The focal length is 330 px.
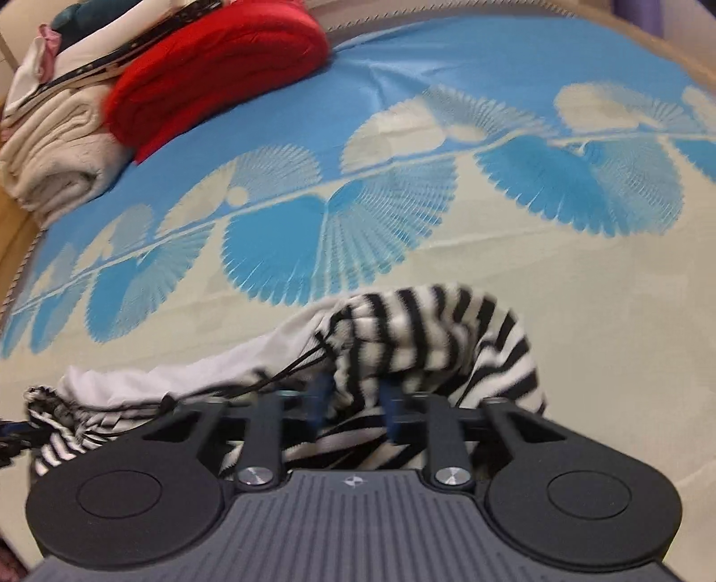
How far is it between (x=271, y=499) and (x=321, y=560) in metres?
0.016

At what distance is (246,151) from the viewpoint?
50.3cm

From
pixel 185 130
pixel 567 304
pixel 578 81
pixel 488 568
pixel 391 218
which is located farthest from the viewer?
pixel 185 130

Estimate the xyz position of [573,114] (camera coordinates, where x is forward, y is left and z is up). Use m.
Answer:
(0.323, -0.297, 0.252)

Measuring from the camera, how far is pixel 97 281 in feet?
1.501

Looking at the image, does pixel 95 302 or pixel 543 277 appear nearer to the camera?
pixel 543 277

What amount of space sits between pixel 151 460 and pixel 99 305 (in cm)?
51.1

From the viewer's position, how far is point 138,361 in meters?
0.321

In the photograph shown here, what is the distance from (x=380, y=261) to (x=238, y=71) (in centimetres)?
63.4

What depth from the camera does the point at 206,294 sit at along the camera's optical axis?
341 mm

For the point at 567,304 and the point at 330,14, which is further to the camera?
the point at 330,14

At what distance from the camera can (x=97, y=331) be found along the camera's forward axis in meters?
0.383

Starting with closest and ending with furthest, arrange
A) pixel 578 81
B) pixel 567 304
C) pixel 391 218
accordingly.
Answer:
pixel 567 304, pixel 391 218, pixel 578 81

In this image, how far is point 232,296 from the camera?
325 mm

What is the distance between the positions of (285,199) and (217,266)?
11.4 cm

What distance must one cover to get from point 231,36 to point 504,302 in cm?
71.9

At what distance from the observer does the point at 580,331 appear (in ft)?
0.652

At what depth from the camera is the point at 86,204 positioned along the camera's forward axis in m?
0.734

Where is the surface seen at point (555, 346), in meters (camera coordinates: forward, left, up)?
(0.200, -0.141, -0.032)

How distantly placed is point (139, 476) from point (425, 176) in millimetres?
348

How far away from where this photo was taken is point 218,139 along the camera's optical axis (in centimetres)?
58.4

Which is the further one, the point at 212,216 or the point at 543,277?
the point at 212,216

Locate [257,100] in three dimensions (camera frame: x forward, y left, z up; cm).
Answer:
(64.9, 22.1, 46.4)
